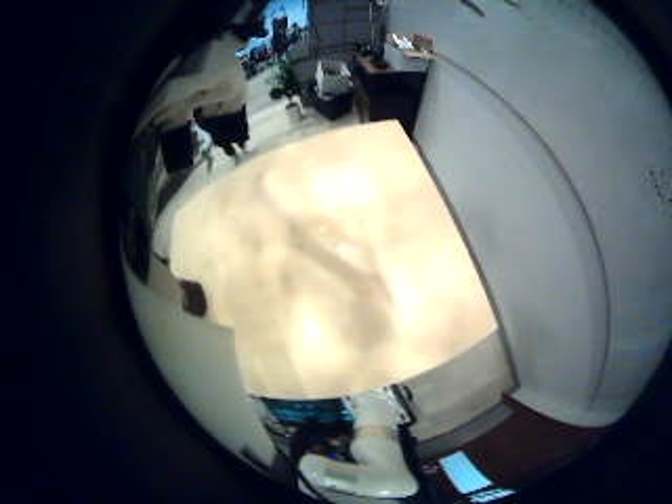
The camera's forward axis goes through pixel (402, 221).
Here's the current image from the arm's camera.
Is the spot at (414, 200) in front of the spot at (463, 120), as seen from the camera?
=> Yes.
Checking: how far is the spot at (469, 358) from the spot at (463, 120)?
=> About 64.5 inches.
How far is the spot at (477, 95) from me, looking through this camera?
=> About 24.2 inches.
Which object, the spot at (448, 288) or the spot at (295, 99), has more distance to the camera?
=> The spot at (295, 99).
Work out whether the spot at (479, 303) or the spot at (469, 358) is the more distant one.
=> The spot at (469, 358).
What is the distance between the spot at (448, 288) and the spot at (295, 99), measured point to point?
=> About 103.9 inches.
